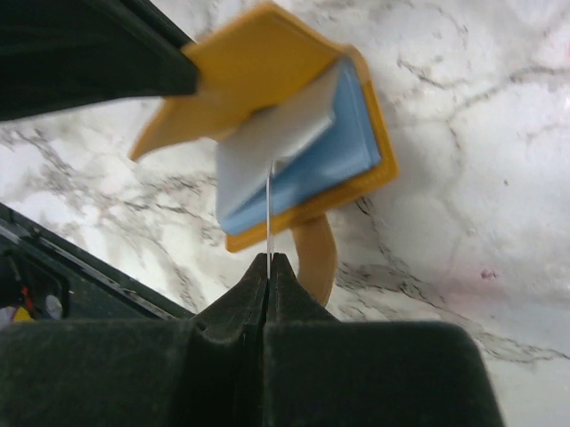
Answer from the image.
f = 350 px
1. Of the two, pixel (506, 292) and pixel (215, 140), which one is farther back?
Pixel (215, 140).
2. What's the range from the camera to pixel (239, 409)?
2.4 inches.
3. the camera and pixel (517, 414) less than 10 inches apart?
Yes.
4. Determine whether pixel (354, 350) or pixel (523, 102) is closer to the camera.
Pixel (354, 350).
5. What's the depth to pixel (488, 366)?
6.8 inches.
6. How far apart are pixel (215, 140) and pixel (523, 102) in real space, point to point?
6.4 inches.
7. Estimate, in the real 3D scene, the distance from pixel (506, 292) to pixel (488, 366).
1.6 inches.
